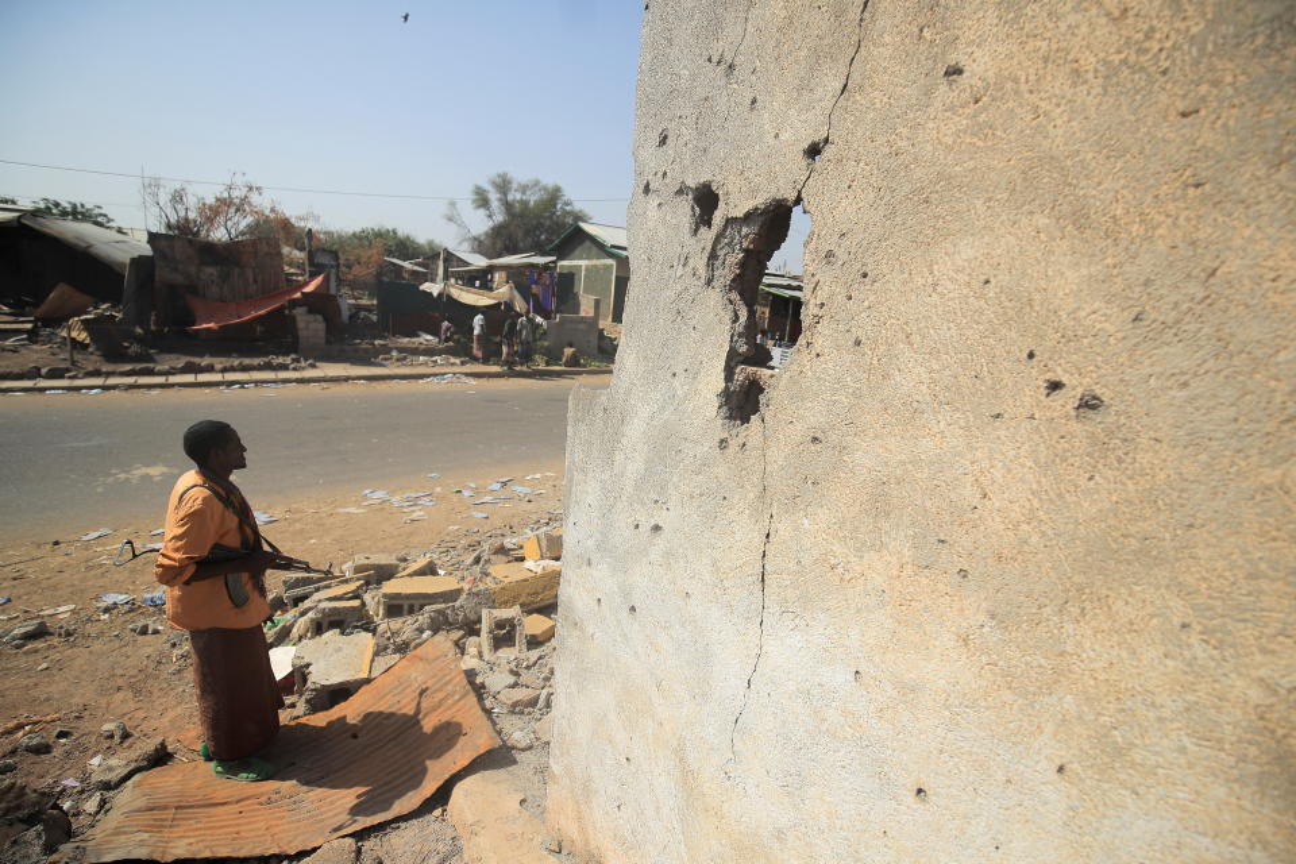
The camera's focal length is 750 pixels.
Operator: which one closer to camera, the distant person at pixel (222, 601) or the point at (706, 142)?
Robot: the point at (706, 142)
Operator: which one closer to camera, the dark red skirt at pixel (235, 690) or the point at (821, 596)?
Robot: the point at (821, 596)
Operator: which one closer to camera, the point at (936, 411) or the orange jacket at pixel (195, 546)?
Robot: the point at (936, 411)
Operator: How far off is the point at (902, 311) from whoever took this picture?
Robot: approximately 5.7 ft
